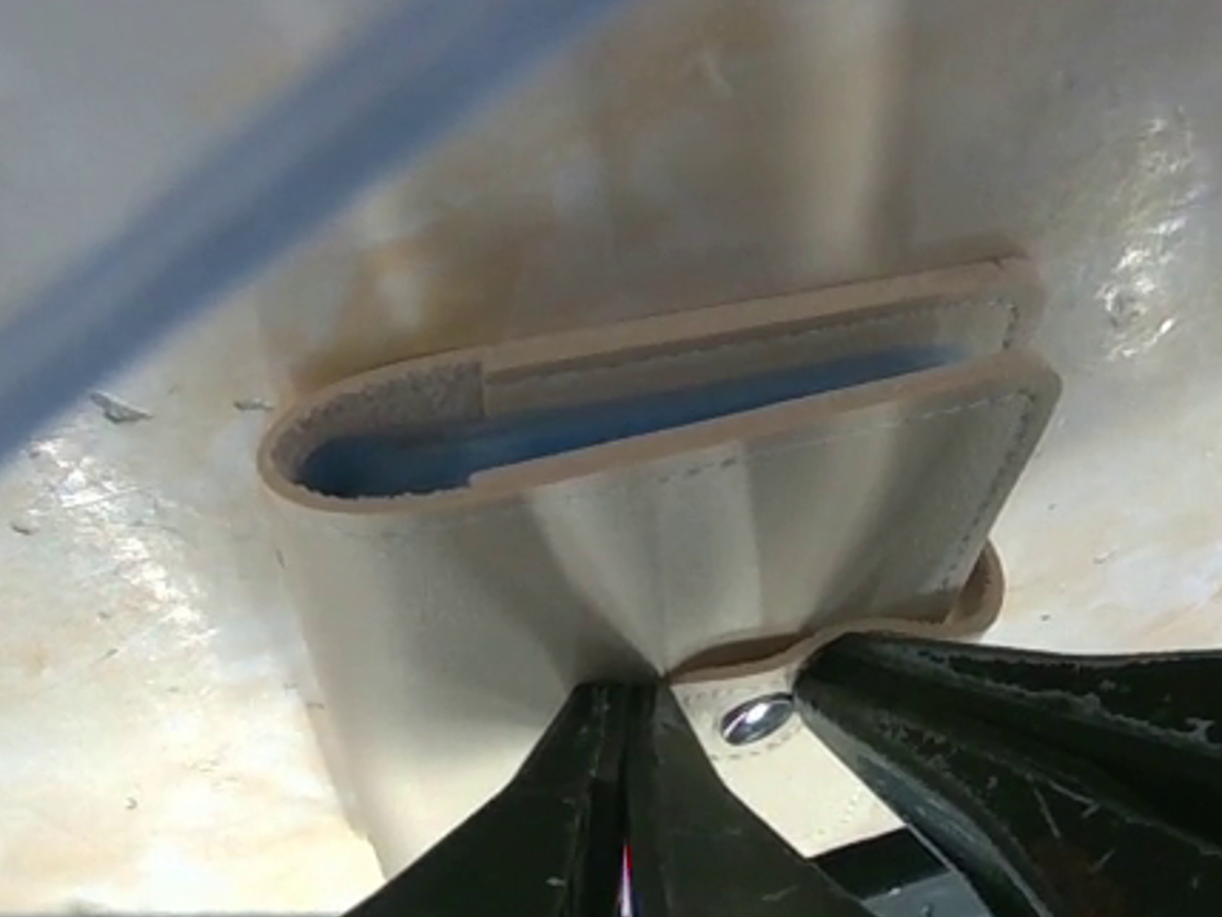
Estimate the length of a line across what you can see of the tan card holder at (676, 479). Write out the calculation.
True span: about 7.6 cm
Edge pixels: (305, 640), (1033, 451)
Span in pixels = sqrt((1033 - 305)^2 + (640 - 451)^2) = 752 px
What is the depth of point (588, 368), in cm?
11.4
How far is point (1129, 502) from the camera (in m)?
0.171
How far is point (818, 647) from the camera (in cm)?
14.3
